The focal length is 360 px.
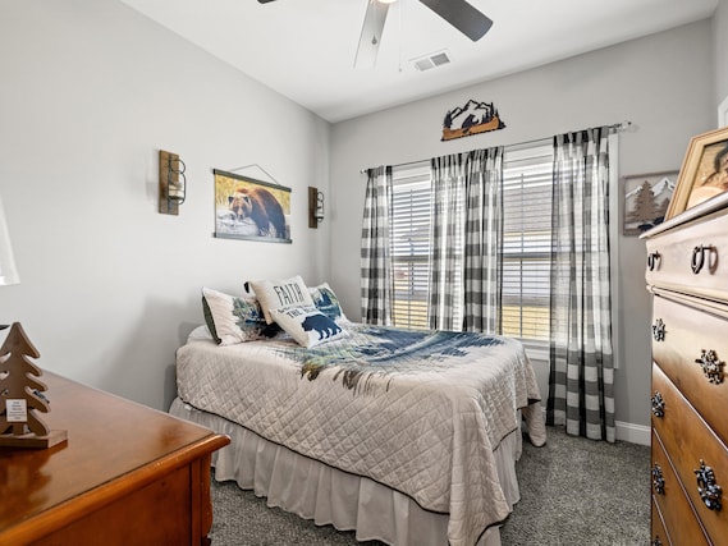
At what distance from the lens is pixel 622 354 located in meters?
2.62

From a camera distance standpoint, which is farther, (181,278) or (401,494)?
(181,278)

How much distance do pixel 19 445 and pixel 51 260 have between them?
68.0 inches

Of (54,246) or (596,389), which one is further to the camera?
(596,389)

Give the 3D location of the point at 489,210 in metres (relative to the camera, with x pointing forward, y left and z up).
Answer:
(3.05, -1.07, 0.53)

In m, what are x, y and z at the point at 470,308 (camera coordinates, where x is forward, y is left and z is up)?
(3.12, -0.93, -0.31)

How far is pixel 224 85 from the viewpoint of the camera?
3006 millimetres

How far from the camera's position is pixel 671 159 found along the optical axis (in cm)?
245

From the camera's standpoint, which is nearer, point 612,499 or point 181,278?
point 612,499

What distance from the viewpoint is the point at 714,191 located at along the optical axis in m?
1.15

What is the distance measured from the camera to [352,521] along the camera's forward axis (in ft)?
5.66

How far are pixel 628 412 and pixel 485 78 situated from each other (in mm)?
2909

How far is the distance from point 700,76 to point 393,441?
3079 mm

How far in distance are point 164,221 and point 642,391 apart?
3633 millimetres

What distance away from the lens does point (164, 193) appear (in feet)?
8.49

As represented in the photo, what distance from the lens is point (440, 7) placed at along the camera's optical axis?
1876 mm

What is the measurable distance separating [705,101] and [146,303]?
399 cm

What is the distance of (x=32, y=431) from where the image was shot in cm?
76

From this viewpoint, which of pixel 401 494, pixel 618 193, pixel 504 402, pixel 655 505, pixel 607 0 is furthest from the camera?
pixel 618 193

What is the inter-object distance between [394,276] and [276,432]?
2110 mm

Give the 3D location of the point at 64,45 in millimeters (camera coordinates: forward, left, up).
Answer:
(2141, 1696, 1294)

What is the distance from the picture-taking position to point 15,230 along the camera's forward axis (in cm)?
196

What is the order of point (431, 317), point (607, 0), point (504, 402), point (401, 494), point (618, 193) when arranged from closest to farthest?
point (401, 494)
point (504, 402)
point (607, 0)
point (618, 193)
point (431, 317)
